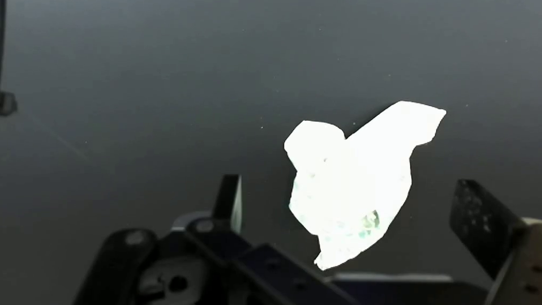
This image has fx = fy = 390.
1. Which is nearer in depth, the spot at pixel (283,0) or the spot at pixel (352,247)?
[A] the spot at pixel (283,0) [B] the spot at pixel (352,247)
[A] the spot at pixel (283,0)
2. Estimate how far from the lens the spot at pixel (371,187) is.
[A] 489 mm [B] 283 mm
[A] 489 mm
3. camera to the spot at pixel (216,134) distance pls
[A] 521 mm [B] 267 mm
[A] 521 mm
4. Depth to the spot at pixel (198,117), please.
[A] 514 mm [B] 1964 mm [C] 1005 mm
[A] 514 mm
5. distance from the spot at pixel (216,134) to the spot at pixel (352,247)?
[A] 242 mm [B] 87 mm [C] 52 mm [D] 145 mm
[A] 242 mm
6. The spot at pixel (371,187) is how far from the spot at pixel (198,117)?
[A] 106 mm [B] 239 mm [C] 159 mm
[B] 239 mm
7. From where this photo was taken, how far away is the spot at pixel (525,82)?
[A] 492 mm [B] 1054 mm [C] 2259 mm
[A] 492 mm
